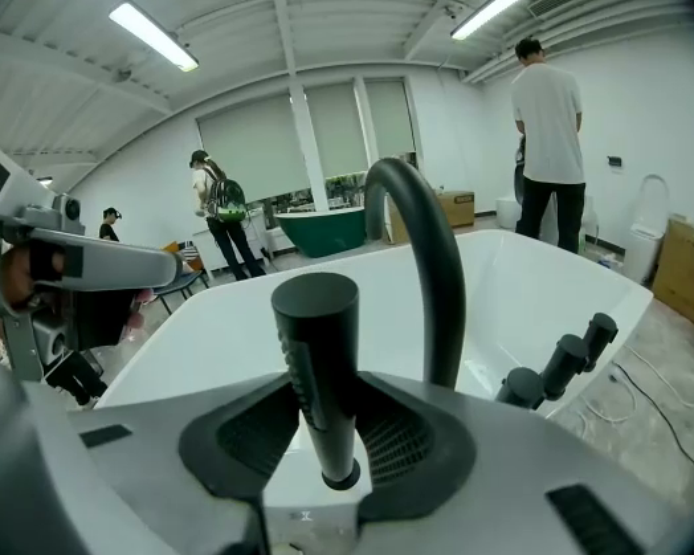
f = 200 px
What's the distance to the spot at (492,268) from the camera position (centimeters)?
about 78.7 cm
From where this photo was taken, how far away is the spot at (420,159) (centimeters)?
about 284.5 cm
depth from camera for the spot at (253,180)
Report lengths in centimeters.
about 266.6 cm
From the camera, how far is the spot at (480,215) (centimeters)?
about 321.5 cm
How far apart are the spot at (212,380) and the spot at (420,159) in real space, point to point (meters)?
about 3.609 m
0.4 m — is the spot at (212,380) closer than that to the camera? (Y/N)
N
